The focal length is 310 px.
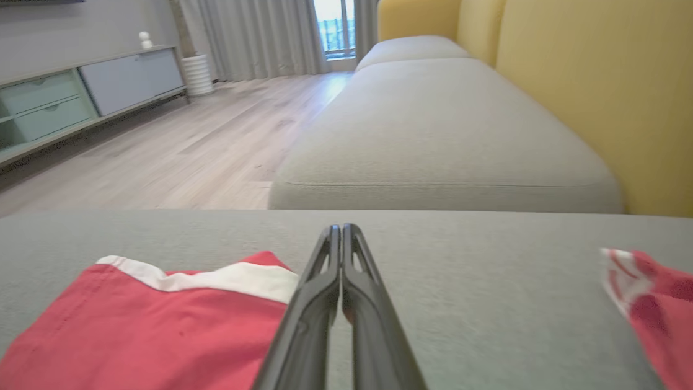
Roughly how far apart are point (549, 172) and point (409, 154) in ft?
0.656

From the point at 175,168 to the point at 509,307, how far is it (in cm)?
159.1

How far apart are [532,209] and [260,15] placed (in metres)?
3.664

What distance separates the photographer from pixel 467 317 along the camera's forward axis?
0.198 metres

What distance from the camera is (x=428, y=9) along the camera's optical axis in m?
2.276

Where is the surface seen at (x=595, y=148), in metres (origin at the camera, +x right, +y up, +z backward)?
(0.437, 0.081, -0.539)

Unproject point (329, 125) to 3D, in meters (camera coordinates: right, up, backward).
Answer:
(-0.037, 0.149, -0.663)

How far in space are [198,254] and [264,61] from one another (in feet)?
12.140

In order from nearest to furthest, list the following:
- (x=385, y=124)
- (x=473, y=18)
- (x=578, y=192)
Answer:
(x=578, y=192), (x=385, y=124), (x=473, y=18)

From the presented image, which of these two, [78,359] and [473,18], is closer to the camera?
[78,359]

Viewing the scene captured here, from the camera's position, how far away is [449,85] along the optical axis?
2.734 ft

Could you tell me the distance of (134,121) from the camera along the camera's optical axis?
2.423 metres

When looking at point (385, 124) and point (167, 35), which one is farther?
point (167, 35)

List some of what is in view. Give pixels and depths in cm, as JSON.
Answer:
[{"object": "garment", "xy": [144, 335], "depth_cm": 16.2}]

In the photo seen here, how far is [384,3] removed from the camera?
2.373 m

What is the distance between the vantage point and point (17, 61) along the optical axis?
5.745 ft

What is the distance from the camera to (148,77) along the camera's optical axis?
2295 millimetres

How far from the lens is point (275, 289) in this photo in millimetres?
185
